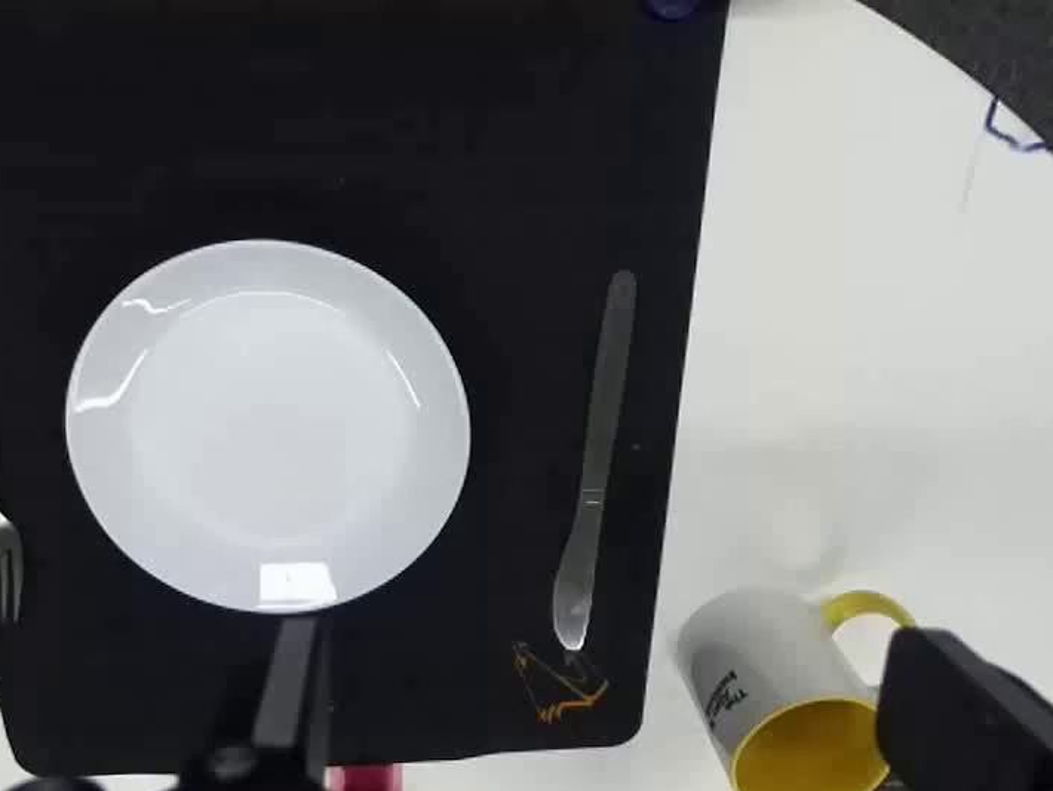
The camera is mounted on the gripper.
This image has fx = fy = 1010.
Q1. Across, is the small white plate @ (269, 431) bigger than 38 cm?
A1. No.

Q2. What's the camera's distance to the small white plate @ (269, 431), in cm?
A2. 49.1

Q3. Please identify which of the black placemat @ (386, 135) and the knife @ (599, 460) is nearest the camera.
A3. black placemat

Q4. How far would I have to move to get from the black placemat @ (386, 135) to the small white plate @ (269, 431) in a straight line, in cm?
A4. 14.6

